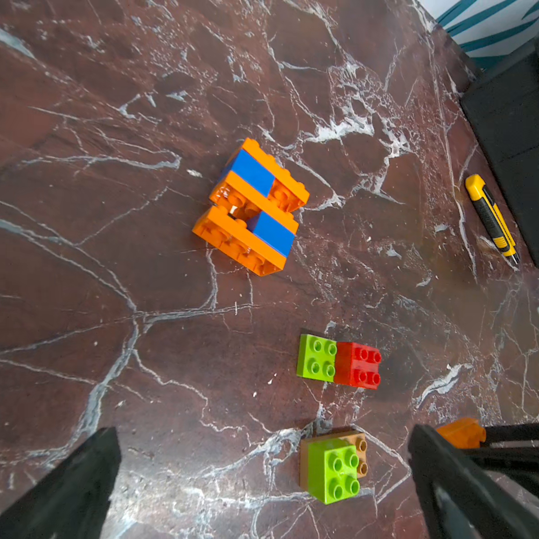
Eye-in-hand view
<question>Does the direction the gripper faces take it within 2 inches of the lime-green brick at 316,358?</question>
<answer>no</answer>
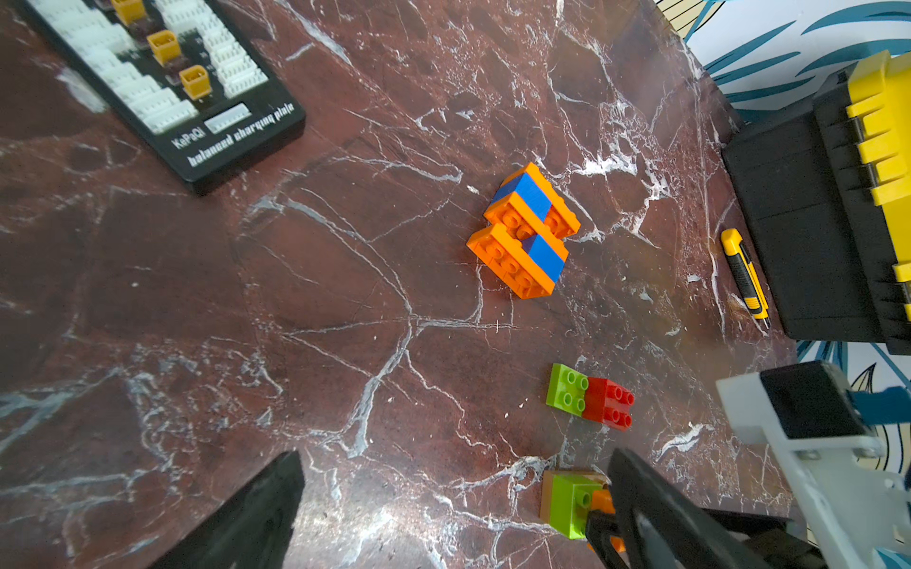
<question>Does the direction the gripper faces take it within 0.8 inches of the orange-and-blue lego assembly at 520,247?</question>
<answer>no</answer>
